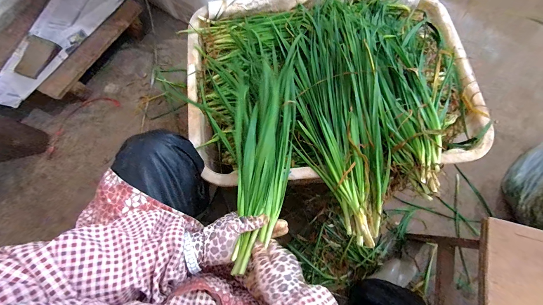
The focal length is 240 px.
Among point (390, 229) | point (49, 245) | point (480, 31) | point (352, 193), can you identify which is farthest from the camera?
point (480, 31)

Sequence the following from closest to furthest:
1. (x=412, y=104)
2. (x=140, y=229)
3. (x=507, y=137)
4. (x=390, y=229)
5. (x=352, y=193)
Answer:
(x=140, y=229) → (x=352, y=193) → (x=412, y=104) → (x=390, y=229) → (x=507, y=137)

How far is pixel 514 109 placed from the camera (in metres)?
0.90

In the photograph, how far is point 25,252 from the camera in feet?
0.83

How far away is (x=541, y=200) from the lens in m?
0.70

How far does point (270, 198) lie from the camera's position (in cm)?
41.5

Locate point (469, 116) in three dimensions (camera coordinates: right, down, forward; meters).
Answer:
(0.461, -0.083, 0.547)

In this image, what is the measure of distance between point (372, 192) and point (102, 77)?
1047 mm

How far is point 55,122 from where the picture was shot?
0.89 metres

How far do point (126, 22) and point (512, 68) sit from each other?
1.53m

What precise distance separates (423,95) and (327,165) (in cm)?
25.5

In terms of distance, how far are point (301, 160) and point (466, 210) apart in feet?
2.33

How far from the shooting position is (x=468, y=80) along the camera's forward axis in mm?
561

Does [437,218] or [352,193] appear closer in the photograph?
[352,193]

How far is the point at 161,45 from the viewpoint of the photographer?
3.321 ft

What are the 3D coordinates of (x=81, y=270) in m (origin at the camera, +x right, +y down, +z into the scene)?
(-0.221, 0.137, 0.274)

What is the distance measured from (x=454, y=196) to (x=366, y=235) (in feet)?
2.06

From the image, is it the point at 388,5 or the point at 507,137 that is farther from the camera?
the point at 507,137

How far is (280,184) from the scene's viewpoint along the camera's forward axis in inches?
16.99

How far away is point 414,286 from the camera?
0.73 meters

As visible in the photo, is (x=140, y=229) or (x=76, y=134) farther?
(x=76, y=134)

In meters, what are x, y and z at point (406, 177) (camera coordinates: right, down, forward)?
(0.273, 0.050, 0.475)

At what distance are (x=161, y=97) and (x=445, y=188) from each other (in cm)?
108.9
